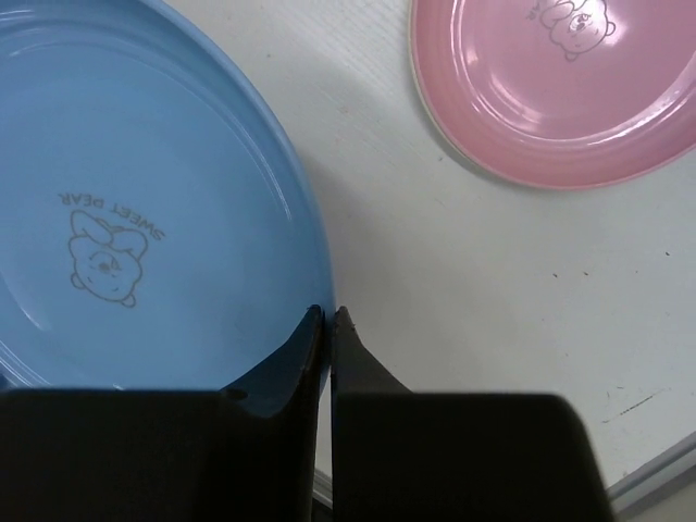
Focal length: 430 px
Given pixel (634, 265) and pixel (204, 139), the farther one from the lens is pixel (634, 265).
The estimated depth of the pink plate at (555, 86) from the camera is 27.9cm.
The depth at pixel (190, 98) is 16.0cm.
A straight line from the pink plate at (555, 86) to pixel (634, 265) would be 14.7cm long.
